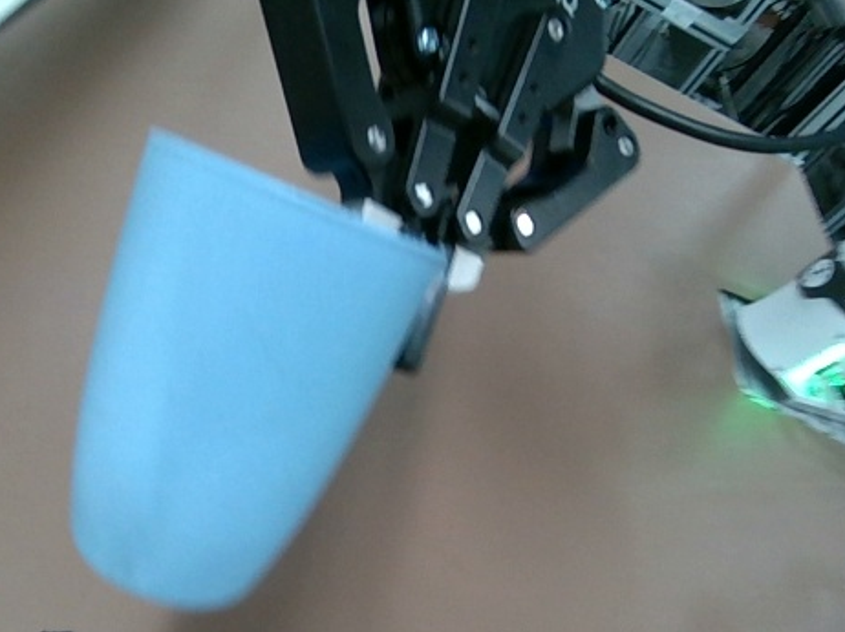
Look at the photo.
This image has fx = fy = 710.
<question>Not the length, the width: how wide is the light-blue cup near (260,307) (mm)? Digits only.</question>
<answer>78</answer>
<question>Please tell me the depth of the light-blue cup near (260,307) as seen from the camera. (in mm) Digits only.</question>
<answer>174</answer>
